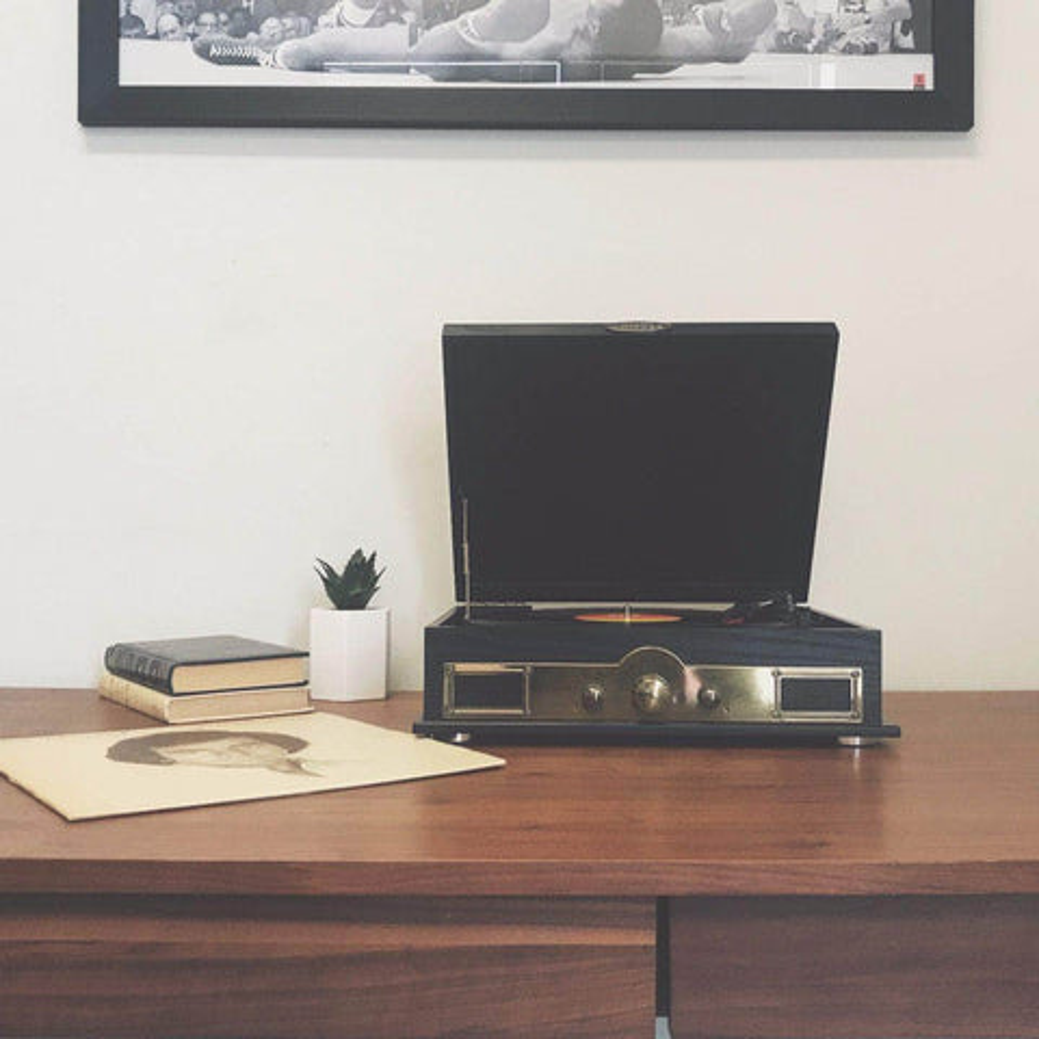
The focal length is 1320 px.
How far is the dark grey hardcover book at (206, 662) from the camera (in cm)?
130.2
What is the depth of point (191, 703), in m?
1.292
